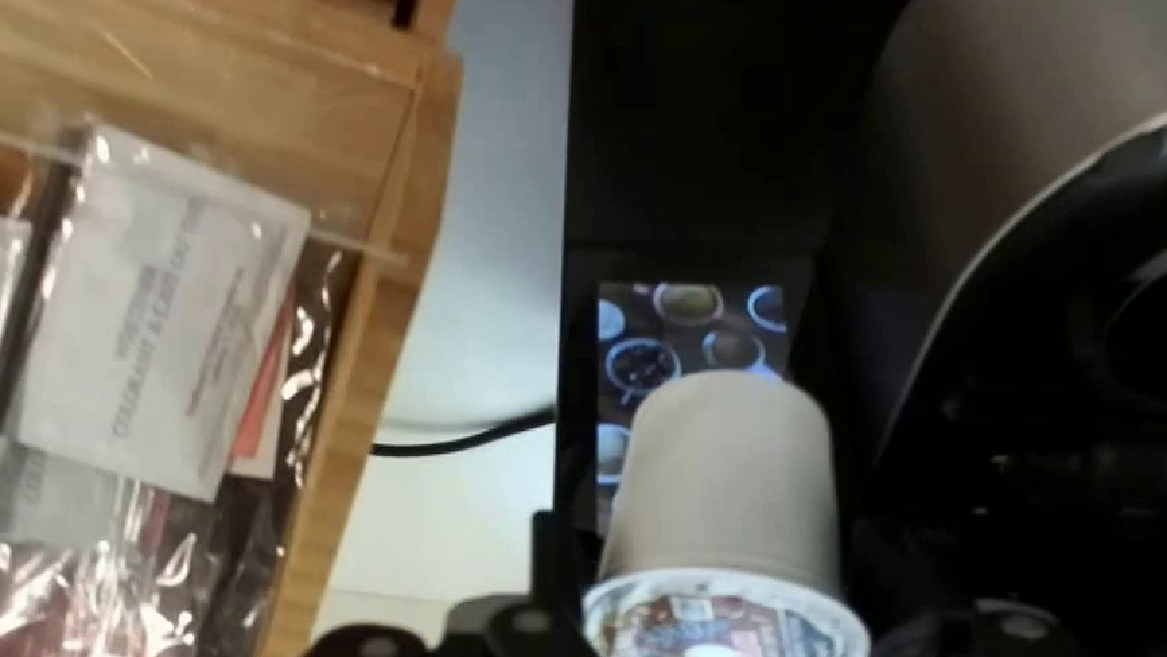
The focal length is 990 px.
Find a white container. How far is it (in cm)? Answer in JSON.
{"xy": [720, 622], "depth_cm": 15.9}
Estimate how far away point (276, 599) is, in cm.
19.5
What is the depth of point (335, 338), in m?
0.213
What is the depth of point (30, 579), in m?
0.207
